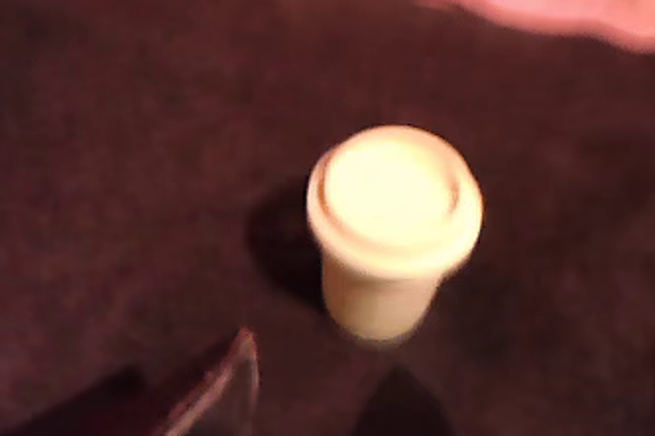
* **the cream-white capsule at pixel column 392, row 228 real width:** 3.4 centimetres
